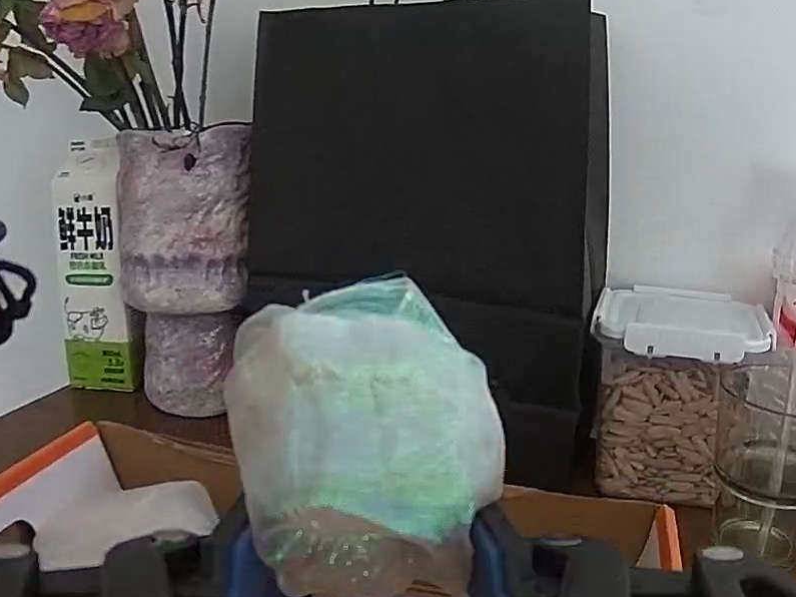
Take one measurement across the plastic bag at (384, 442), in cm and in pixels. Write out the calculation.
Actual size ≈ 4.4 cm
Endpoints: (241, 474), (498, 418)
Apparent size = sqrt((498 - 241)^2 + (474 - 418)^2) = 263 px
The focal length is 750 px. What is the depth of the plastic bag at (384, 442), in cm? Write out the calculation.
Depth = focal length * actual size / apparent size = 750 * 4.4 / 263 = 12.5 cm
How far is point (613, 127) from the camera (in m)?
0.53
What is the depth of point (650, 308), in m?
0.48
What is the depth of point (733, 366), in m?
0.42
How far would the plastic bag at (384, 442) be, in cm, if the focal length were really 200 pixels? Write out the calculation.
Depth = focal length * actual size / apparent size = 200 * 4.4 / 263 = 3.3 cm
